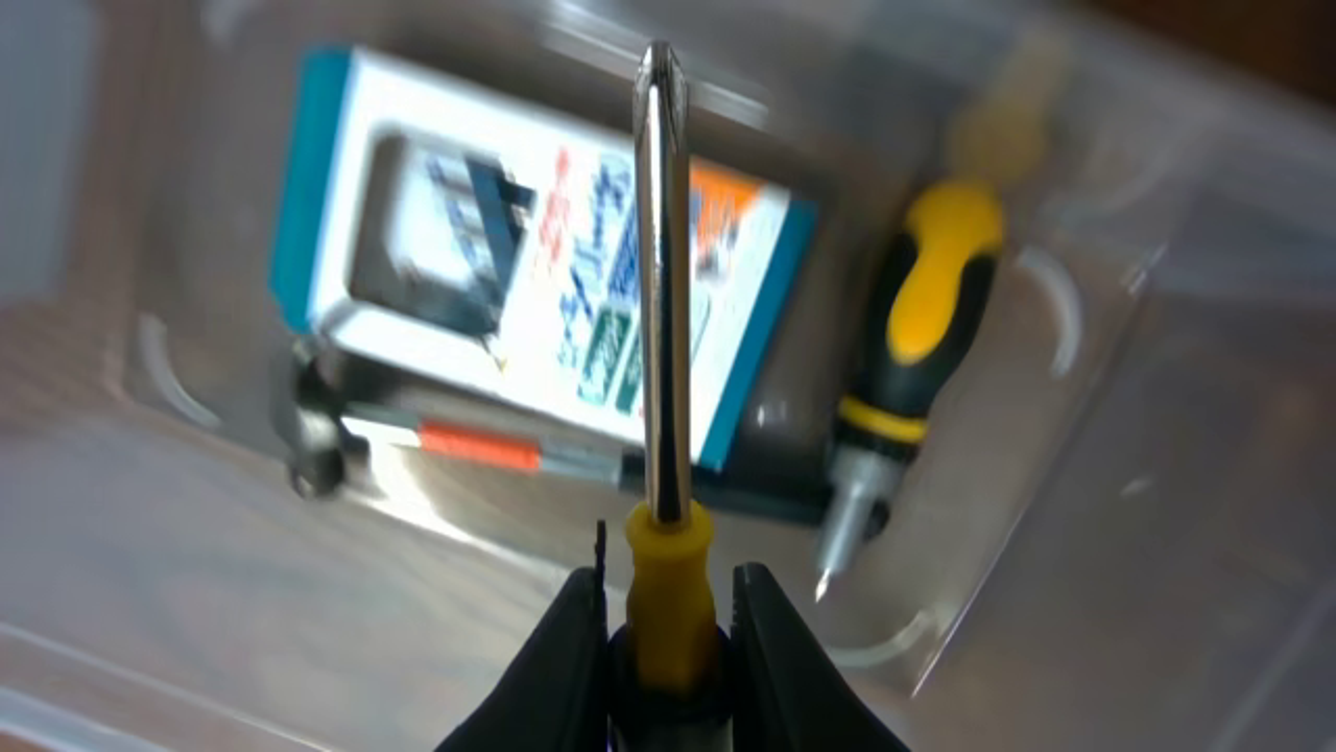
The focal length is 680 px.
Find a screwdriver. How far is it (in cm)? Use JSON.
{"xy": [934, 280], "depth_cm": 17.6}
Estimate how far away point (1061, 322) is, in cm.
20.3
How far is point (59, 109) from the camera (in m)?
0.20
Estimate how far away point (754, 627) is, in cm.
7.4
